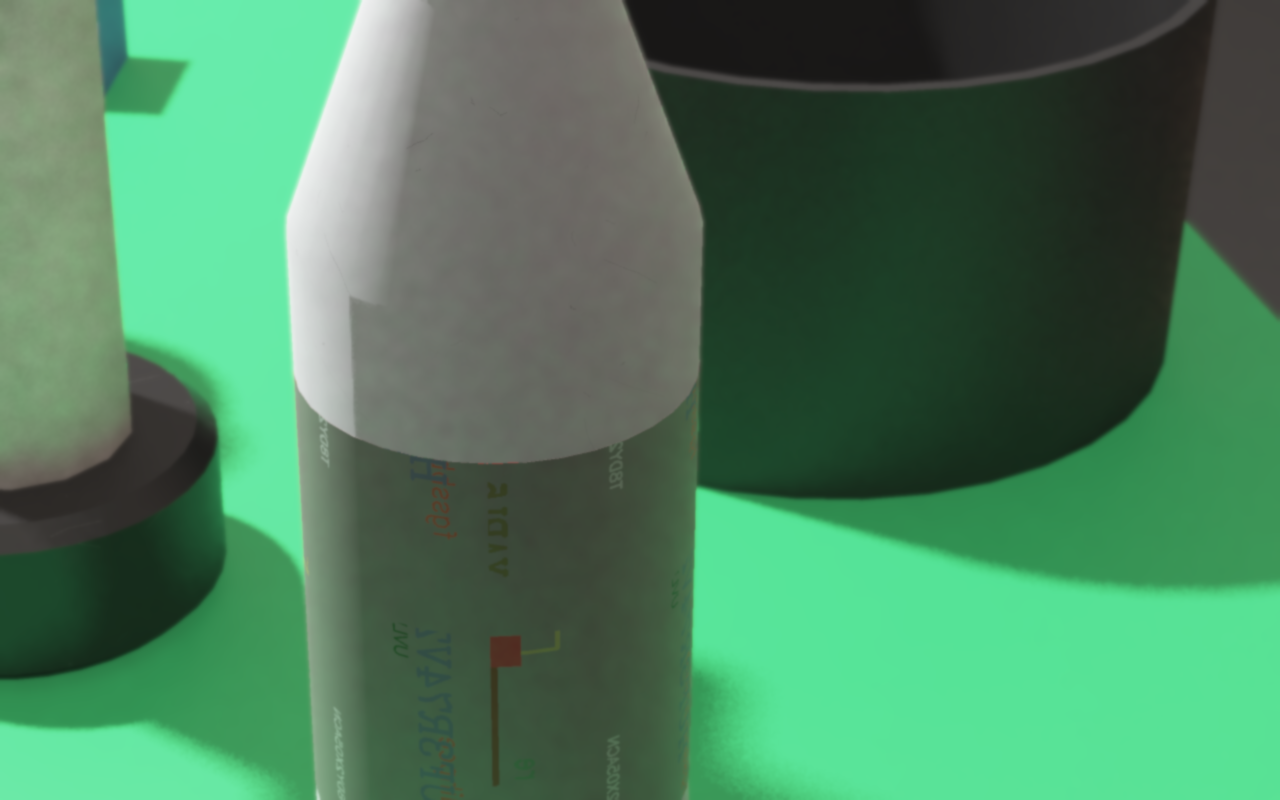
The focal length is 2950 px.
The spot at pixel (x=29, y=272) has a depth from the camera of 53 centimeters.
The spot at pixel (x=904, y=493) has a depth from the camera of 62 centimeters.
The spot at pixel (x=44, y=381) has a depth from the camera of 55 centimeters.
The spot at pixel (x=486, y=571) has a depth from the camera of 42 centimeters.
